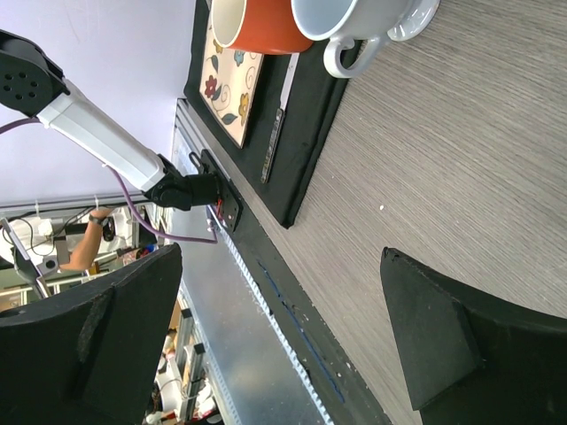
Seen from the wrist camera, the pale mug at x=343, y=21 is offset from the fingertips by 4.3cm to the right.
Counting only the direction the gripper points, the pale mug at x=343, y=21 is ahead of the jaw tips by 17.6cm.
